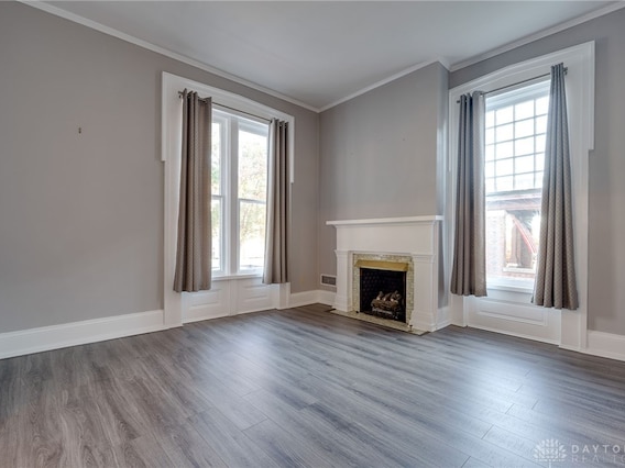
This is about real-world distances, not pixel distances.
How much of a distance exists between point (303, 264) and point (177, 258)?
1975 mm

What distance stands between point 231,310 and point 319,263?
5.31 ft

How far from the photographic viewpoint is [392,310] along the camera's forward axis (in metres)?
3.93

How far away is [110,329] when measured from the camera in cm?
299

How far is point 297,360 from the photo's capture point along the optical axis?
2552 mm

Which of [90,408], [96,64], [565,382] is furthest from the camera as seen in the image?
[96,64]

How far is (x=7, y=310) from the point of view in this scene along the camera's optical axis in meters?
2.51

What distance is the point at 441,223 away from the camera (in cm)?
364

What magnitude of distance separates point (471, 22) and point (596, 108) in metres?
1.36

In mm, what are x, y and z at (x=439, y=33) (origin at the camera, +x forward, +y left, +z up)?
(3127, -1267, 2007)

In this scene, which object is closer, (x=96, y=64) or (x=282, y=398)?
(x=282, y=398)

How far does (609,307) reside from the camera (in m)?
2.75

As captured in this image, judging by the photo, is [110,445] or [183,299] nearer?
[110,445]

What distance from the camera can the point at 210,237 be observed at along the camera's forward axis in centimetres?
363

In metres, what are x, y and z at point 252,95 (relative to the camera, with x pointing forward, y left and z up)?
(4.18, 0.82, 1.89)

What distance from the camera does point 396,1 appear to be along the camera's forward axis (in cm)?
270

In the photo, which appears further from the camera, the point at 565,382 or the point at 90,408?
the point at 565,382

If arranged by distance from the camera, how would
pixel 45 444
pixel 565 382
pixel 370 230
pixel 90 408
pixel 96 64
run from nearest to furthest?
pixel 45 444 → pixel 90 408 → pixel 565 382 → pixel 96 64 → pixel 370 230

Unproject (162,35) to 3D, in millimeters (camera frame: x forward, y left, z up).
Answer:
(3138, 1550, 2045)

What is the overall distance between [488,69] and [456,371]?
10.5ft

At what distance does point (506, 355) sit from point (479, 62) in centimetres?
312

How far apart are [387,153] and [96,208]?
338 centimetres

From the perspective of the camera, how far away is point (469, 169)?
3506 mm
